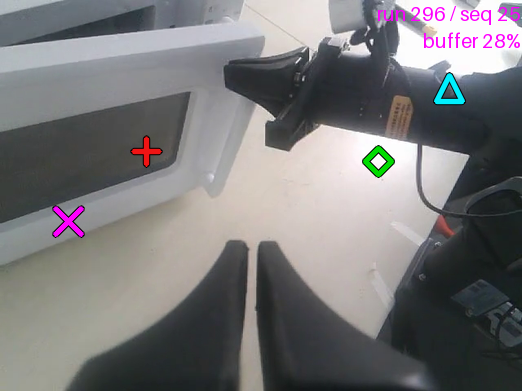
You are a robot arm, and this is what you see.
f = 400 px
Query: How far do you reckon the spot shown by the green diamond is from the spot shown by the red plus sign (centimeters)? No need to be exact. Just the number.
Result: 46
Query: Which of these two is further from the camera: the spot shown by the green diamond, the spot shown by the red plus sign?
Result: spot shown by the green diamond
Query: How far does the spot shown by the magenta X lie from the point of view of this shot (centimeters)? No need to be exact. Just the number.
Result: 43
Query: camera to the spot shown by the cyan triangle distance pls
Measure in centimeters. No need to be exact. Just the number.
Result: 31
